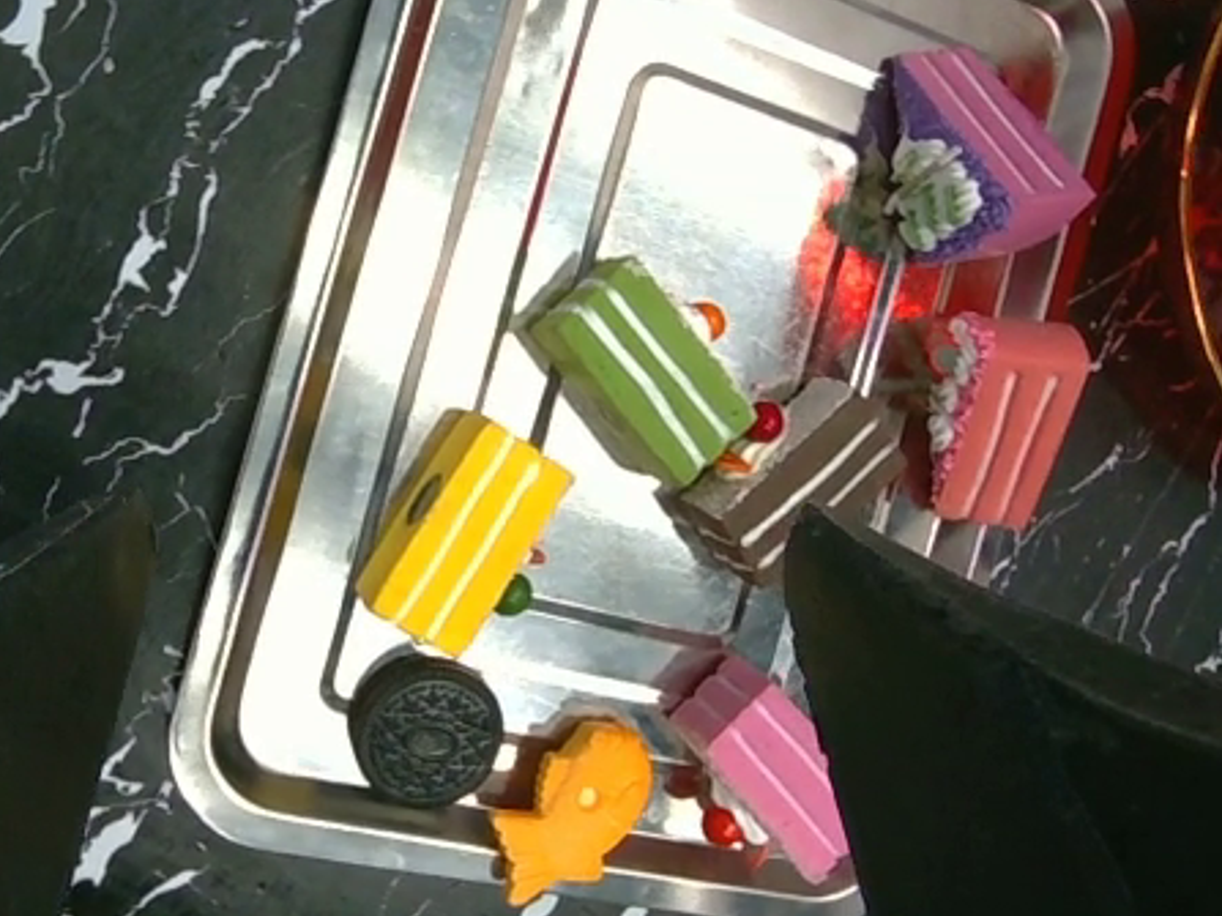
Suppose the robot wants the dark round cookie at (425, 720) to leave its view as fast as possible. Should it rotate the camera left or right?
right

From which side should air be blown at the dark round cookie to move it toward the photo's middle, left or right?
left

